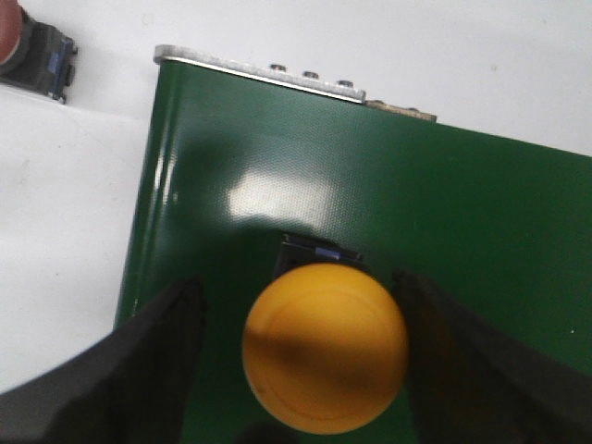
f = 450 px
Q: If the camera were pointing due north, would the red pushbutton be east or west of the yellow button at (326,335)?
A: west
Q: If a gripper meant to grasp the leftmost of the red pushbutton or the yellow button at (326,335) in the image slipped onto the other one, which did it end up grasping?
A: the yellow button
Q: With y measured upward from the image's bottom edge, is the y of the yellow button at (326,335) less than the y of the red pushbutton?
A: yes
Q: If the camera moved only as far as the yellow button at (326,335) is away, would it still fall short of the red pushbutton?
A: yes
